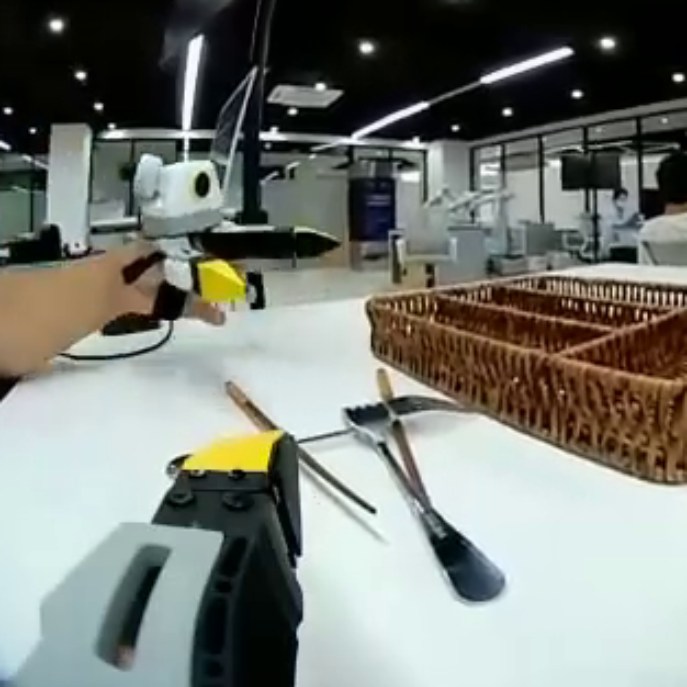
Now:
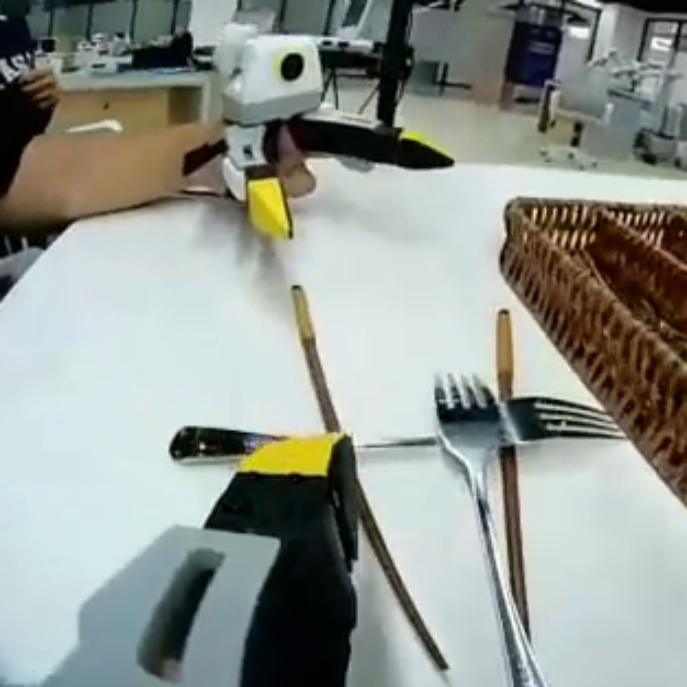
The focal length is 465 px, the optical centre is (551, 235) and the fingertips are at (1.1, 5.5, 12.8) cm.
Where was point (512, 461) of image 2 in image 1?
[401, 430]
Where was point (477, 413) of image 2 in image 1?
[372, 412]
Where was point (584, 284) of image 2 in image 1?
[431, 328]
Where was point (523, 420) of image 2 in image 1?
[403, 410]
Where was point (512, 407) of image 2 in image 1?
[395, 405]
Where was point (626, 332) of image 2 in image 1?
[457, 340]
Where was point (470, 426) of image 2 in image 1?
[370, 420]
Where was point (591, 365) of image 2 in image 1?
[445, 381]
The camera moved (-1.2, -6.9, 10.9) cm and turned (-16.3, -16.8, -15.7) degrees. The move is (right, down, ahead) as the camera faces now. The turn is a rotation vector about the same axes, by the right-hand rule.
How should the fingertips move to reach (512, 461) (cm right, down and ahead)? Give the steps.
In image 1: (401, 430)
Lens distortion: noticeable, but triangulation still works here
With the camera's turn undone = (401, 430) rotated by (16.3, 16.8, 15.7) degrees = (522, 258)
Disparity in y = 258 - 461 = -203 px
Pixels from centre = 258 - 235 = 23 px
Depth = (focal length × move down - pixels from centre × move ahead) / disparity = (465 × (-6.9) - 23 × 10.9) / (-203) = (-3208.5 - 250.7) / (-203) = -3459.2 / (-203) = 17.0 cm
Right of the camera ≈ -1.5 cm
Down from the camera ≈ 9.1 cm
From the fingertips = (right, down, depth) - fingertips = (-1.5, 9.1, 17.0) - (1.1, 5.5, 12.8) = (-2.6, 3.6, 4.2) cm
Between the fingers? no
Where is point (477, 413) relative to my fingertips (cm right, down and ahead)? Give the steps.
In image 1: (372, 412)
Lens distortion: noticeable, but triangulation still works here
With the camera's turn undone = (372, 412) rotated by (16.3, 16.8, 15.7) degrees = (502, 235)
Disparity in y = 235 - 413 = -178 px
Pixels from centre = 235 - 235 = 0 px
Depth = (focal length × move down - pixels from centre × move ahead) / disparity = (465 × (-6.9) - 0 × 10.9) / (-178) = (-3208.5 - 0) / (-178) = -3208.5 / (-178) = 18.0 cm
Right of the camera ≈ -3.1 cm
Down from the camera ≈ 7.4 cm
From the fingertips = (right, down, depth) - fingertips = (-3.1, 7.4, 18.0) - (1.1, 5.5, 12.8) = (-4.2, 1.9, 5.2) cm
Between the fingers? no
